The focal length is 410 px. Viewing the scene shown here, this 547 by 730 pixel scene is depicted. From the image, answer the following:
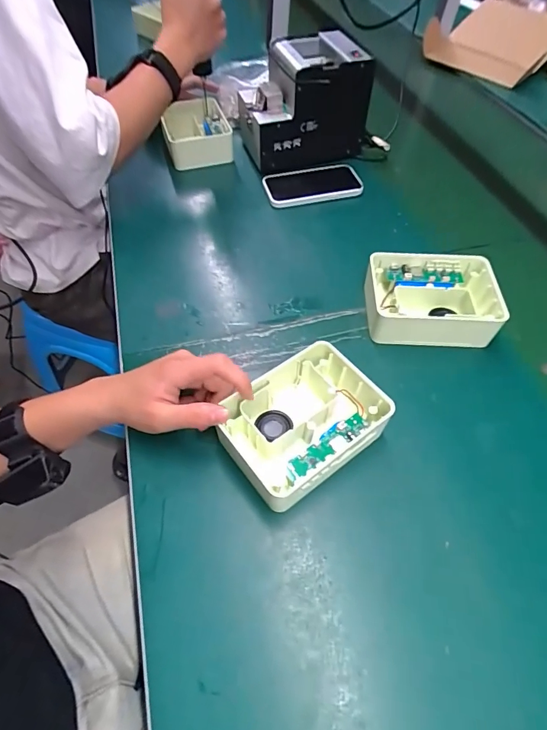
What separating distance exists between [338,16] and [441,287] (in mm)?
1107

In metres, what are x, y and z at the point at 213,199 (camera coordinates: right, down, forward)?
(-0.099, -0.273, 0.680)

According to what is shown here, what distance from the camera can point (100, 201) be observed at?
0.677 metres

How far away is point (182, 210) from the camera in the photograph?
70.2cm

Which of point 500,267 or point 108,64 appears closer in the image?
point 500,267

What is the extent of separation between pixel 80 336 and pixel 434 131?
81.9 cm

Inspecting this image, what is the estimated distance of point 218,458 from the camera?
0.390 metres

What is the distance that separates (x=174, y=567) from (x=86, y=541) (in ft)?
0.723

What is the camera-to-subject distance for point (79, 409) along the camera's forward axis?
1.278 feet

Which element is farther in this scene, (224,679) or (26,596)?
(26,596)

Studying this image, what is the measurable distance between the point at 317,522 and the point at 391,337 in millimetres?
223

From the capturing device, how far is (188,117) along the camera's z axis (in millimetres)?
703

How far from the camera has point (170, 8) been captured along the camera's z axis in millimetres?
571

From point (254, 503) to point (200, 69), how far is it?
0.685 metres

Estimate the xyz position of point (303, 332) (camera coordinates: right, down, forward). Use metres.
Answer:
(0.036, -0.039, 0.491)

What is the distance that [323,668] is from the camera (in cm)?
30.2

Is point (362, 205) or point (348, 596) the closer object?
point (348, 596)

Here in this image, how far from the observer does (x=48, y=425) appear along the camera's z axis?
400mm

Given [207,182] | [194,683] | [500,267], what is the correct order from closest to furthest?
[194,683] → [500,267] → [207,182]

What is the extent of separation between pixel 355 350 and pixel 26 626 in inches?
17.70

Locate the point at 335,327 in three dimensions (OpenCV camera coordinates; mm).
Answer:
(75, -45, 496)

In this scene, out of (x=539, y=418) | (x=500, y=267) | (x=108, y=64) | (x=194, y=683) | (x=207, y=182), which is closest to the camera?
(x=194, y=683)

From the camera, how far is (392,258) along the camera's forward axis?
0.504m
